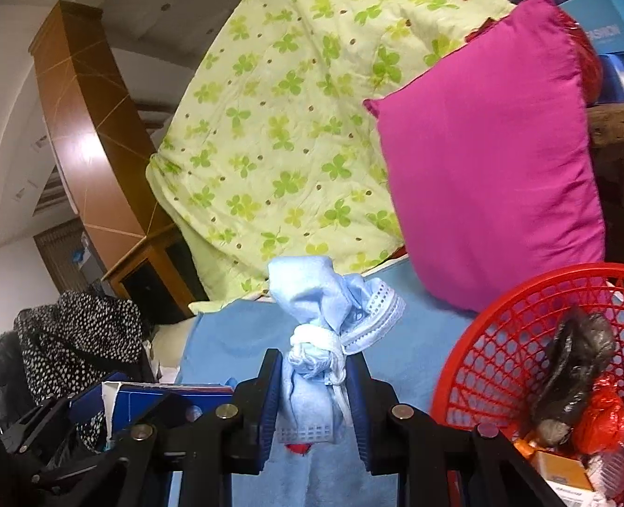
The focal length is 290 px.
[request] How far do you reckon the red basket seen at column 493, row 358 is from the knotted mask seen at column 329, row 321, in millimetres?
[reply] Estimated: 173 millimetres.
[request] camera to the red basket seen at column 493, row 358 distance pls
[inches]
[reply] Approximately 7.5 inches.
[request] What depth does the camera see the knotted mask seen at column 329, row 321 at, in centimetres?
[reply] It's roughly 11.2 centimetres from the lens.
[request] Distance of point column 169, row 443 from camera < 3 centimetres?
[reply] no
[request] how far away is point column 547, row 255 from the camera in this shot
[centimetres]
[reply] 21.0 centimetres.
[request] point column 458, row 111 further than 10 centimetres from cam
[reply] yes
